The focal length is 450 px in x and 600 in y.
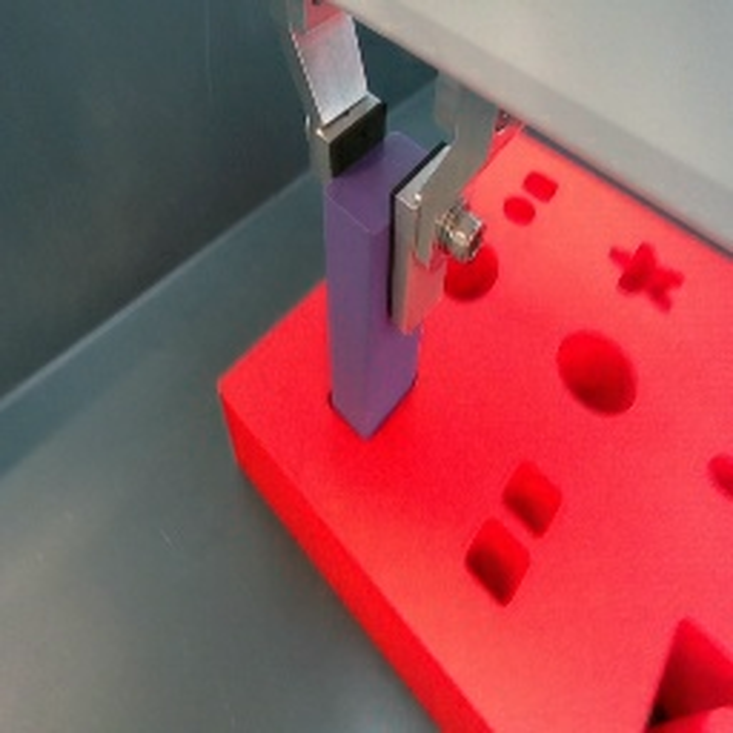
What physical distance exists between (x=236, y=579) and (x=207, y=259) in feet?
0.532

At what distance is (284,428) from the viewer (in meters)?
0.179

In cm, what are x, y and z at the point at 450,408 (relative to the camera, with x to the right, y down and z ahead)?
(3.9, 1.3, 18.7)

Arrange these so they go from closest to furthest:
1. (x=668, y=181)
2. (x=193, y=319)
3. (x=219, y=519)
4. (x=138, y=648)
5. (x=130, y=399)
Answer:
(x=668, y=181) < (x=138, y=648) < (x=219, y=519) < (x=130, y=399) < (x=193, y=319)

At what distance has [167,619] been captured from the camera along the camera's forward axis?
189mm

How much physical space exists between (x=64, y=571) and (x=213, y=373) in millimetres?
98

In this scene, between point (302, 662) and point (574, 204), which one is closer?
point (302, 662)

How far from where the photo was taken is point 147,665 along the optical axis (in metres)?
0.181

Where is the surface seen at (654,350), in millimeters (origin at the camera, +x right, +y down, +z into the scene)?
(138, -5, 206)

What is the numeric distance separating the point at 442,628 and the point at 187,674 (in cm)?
10.7

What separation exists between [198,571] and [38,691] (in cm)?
6.6

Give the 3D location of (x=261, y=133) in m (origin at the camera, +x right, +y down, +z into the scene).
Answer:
(-0.066, -0.119, 0.304)

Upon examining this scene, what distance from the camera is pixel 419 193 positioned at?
11.6cm

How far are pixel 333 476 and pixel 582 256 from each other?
0.162m

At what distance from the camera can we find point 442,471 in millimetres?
173

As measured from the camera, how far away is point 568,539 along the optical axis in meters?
0.162

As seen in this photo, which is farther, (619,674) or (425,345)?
(425,345)

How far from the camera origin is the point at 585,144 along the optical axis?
6.8 cm

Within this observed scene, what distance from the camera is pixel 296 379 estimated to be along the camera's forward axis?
191 mm

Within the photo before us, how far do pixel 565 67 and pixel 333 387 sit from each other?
0.412 feet

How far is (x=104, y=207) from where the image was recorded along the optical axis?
246mm

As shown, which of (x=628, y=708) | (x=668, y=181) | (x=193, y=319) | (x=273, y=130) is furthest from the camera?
(x=273, y=130)

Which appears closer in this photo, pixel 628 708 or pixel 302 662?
pixel 628 708
